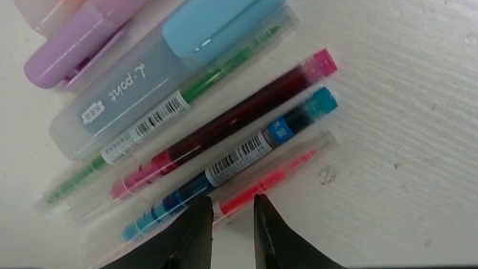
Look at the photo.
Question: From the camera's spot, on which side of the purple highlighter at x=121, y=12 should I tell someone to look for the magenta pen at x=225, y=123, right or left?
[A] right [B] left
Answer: A

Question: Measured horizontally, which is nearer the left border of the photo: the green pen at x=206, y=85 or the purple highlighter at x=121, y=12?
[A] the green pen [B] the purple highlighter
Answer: B

